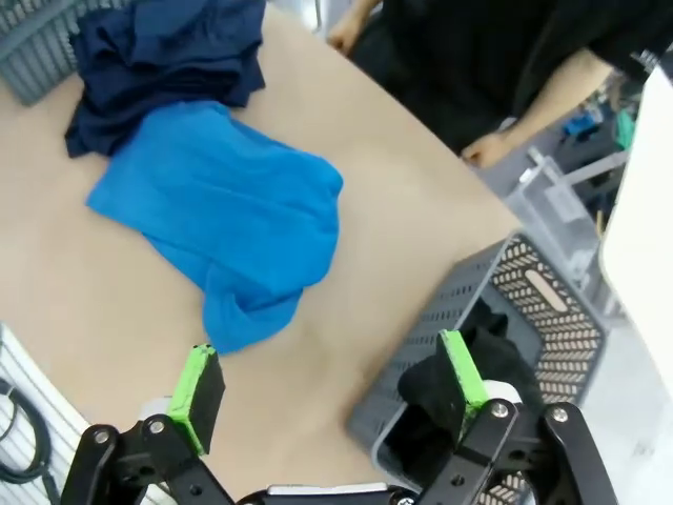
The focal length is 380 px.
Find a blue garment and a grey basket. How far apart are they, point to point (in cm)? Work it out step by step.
Blue garment: pixel (237, 207), depth ≈ 39.3 cm
Grey basket: pixel (559, 344), depth ≈ 48.4 cm
Difference in the image plane ≈ 46.4 cm
Depth difference = 48.4 − 39.3 = 9.1 cm
Total distance = √(difference in the image plane² + depth difference²) = √(46.4² + 9.1²) = 47.3 cm
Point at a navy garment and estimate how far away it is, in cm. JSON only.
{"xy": [148, 55], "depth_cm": 34.4}
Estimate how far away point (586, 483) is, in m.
0.064
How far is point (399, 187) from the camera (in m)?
0.506
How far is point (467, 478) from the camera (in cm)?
7.1
